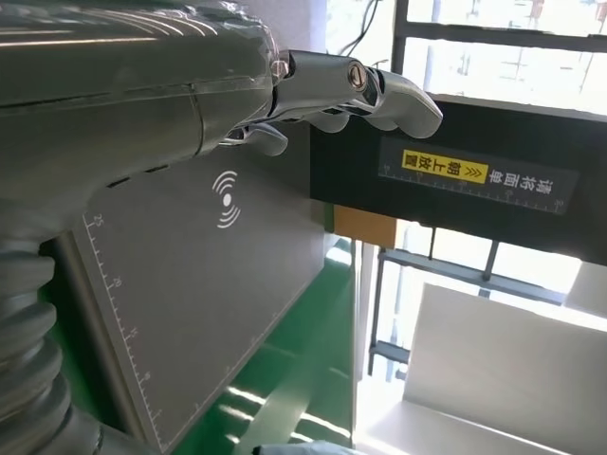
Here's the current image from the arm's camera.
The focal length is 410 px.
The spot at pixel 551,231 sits 41.6 cm from the camera.
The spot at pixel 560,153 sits 38.1 cm from the camera.
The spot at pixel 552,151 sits 38.3 cm from the camera.
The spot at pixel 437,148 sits 43.2 cm from the camera.
